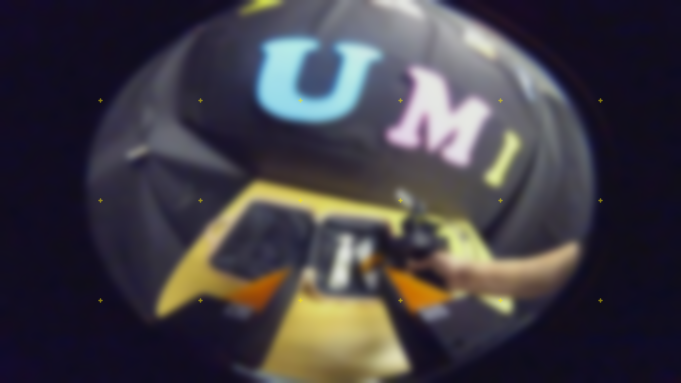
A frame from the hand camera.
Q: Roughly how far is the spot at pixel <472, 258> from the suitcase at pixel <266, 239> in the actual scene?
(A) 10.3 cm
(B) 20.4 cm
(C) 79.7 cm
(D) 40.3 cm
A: (C) 79.7 cm
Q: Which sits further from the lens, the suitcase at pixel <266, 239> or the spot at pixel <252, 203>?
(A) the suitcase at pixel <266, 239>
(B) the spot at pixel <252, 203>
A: (B) the spot at pixel <252, 203>
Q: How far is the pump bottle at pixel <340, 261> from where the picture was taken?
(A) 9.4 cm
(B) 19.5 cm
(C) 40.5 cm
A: (C) 40.5 cm
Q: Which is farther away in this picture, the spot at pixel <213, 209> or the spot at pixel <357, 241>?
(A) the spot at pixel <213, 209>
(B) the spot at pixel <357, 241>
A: (A) the spot at pixel <213, 209>
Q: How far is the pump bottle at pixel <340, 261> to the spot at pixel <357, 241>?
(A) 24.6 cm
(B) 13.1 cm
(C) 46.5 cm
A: (B) 13.1 cm
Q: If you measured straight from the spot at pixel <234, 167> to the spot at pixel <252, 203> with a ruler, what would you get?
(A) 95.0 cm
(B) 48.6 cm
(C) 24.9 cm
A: (C) 24.9 cm
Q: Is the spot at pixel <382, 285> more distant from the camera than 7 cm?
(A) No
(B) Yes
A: (B) Yes
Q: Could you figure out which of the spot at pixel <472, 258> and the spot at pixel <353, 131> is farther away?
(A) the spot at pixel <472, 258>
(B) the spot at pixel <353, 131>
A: (A) the spot at pixel <472, 258>
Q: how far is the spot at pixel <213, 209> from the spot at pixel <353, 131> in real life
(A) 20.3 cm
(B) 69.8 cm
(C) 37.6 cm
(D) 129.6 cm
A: (B) 69.8 cm
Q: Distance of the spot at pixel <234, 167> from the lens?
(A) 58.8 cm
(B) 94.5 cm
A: (A) 58.8 cm
